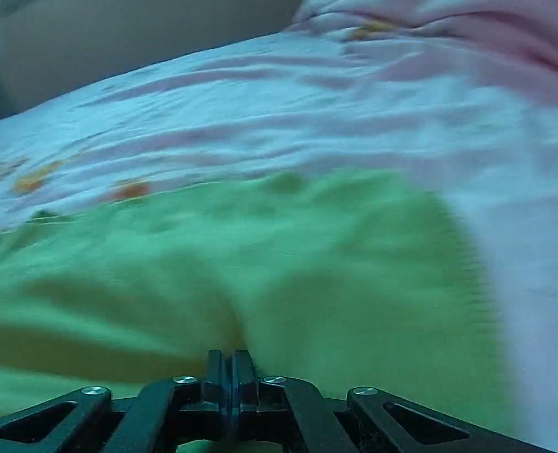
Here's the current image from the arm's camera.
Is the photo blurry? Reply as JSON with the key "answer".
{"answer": "yes"}
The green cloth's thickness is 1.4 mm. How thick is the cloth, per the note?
The green cloth is 1.4 mm thick.
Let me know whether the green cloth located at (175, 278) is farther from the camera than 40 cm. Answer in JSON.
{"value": false}
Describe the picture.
A black gripper is over a green cloth lying on a pale, patterned, rumpled sheet, with a plain grey area behind.
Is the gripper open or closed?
It looks closed.
